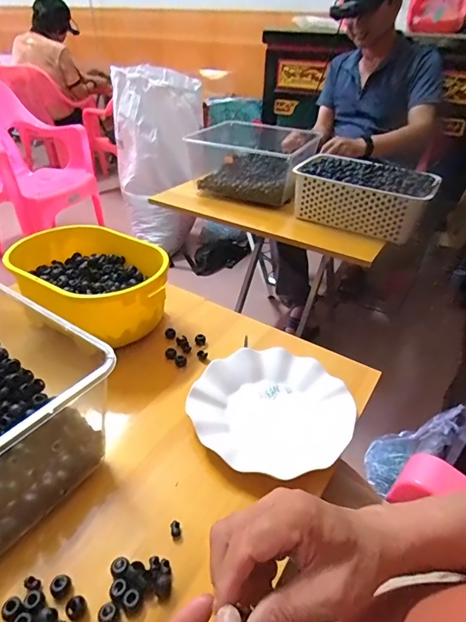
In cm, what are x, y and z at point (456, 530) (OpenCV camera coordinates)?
(16.6, 16.3, 29.6)

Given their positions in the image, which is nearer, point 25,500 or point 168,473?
point 25,500

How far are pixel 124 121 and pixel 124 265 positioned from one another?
1232 millimetres

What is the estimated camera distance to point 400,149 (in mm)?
1540

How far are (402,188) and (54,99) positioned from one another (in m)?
2.250

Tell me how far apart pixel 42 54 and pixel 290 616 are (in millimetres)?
2723

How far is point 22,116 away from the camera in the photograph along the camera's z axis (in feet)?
5.876

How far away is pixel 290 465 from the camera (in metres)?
0.417

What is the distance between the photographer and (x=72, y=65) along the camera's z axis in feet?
7.557

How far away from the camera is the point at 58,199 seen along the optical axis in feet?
5.042

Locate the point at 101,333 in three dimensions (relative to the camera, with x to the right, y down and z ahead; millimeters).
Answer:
(-177, 30, 535)

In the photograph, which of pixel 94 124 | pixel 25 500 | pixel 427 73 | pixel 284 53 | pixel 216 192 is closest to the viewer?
pixel 25 500

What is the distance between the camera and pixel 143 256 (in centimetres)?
61.1

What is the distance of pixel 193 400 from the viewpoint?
459 millimetres

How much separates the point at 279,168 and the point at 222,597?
110.4 centimetres

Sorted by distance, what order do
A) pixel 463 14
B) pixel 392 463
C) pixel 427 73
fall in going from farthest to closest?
pixel 463 14, pixel 427 73, pixel 392 463

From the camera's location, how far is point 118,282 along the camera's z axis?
596 mm

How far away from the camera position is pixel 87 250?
0.658 metres

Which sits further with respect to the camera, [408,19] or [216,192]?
[408,19]

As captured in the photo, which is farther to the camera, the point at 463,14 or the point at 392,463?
the point at 463,14

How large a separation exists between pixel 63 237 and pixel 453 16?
175.5cm

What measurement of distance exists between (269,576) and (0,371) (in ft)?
1.131

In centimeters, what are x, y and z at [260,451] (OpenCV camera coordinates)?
(3.0, 15.5, 43.9)
